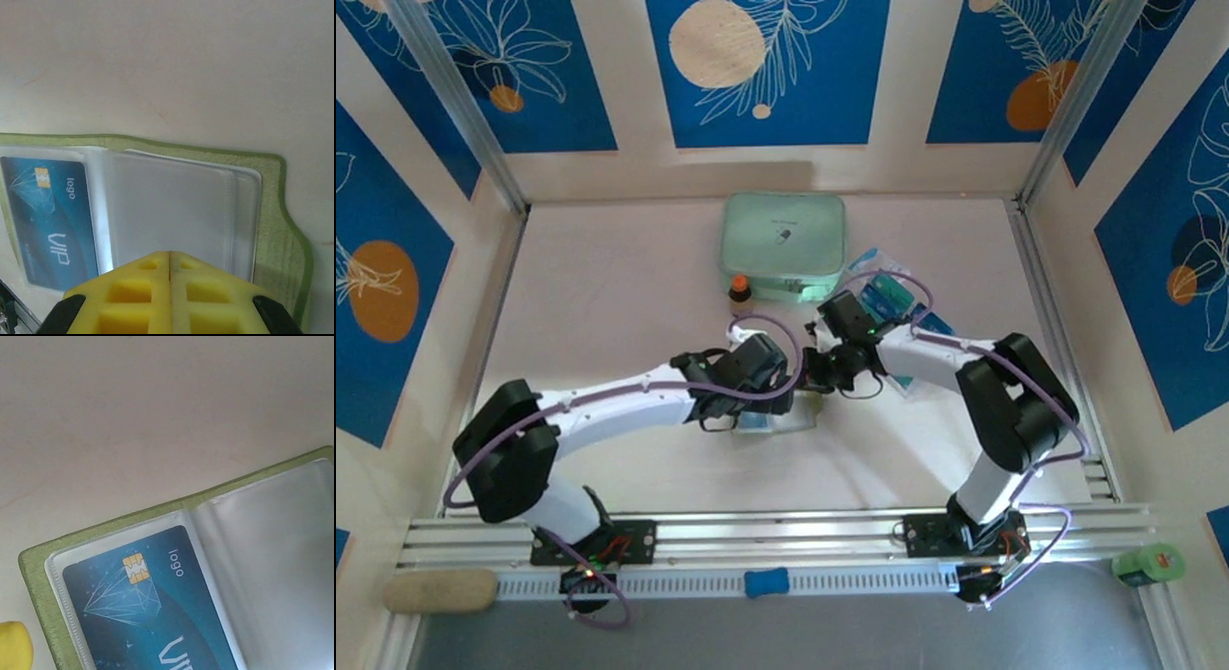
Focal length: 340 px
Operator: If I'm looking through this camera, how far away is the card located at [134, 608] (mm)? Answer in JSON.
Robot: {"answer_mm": 142}
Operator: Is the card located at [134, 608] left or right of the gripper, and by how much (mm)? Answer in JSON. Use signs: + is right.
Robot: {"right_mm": -27}
